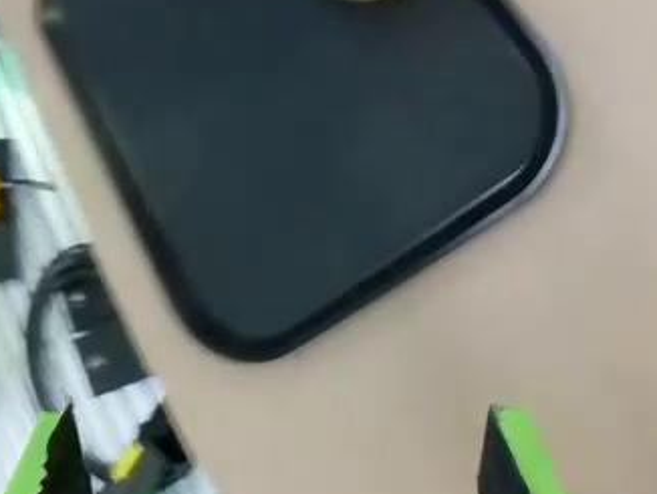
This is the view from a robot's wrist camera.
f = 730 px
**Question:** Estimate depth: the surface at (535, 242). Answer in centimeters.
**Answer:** 37.1

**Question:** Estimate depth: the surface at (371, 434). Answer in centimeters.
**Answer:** 40.6

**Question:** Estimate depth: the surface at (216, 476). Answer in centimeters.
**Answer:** 44.6

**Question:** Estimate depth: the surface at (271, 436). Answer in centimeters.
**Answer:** 43.1

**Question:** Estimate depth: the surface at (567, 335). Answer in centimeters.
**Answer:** 36.5

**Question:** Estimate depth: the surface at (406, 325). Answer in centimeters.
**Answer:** 39.8

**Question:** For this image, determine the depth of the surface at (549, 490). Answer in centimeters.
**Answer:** 10.8

